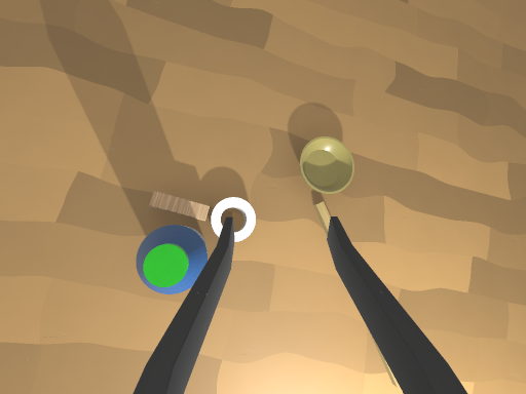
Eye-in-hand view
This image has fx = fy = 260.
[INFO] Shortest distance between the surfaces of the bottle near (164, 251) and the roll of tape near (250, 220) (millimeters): 15
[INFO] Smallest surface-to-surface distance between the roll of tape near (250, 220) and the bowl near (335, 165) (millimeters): 79
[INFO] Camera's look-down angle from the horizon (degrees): 75
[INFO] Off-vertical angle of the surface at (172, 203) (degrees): 90
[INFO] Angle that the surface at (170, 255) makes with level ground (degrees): 0
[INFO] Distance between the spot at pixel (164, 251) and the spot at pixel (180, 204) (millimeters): 125
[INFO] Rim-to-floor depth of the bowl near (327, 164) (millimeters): 17
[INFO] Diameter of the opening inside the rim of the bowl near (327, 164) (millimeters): 74
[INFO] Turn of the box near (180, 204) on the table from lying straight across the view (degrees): 15
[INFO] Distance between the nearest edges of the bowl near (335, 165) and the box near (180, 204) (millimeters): 126
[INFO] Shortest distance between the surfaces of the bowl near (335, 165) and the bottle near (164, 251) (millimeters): 149
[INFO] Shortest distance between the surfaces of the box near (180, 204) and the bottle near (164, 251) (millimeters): 12
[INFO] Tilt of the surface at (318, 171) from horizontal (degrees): 0
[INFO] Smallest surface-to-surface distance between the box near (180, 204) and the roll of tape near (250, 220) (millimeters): 5
